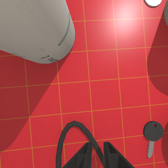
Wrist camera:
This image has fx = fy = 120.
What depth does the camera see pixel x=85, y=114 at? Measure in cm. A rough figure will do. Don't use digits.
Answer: Fourteen centimetres.
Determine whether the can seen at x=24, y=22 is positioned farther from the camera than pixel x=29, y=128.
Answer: No.
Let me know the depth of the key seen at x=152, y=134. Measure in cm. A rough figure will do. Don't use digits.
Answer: Thirteen centimetres.
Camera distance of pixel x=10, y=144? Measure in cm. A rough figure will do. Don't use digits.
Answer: Fourteen centimetres.
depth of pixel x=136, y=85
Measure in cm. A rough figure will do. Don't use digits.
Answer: Thirteen centimetres.
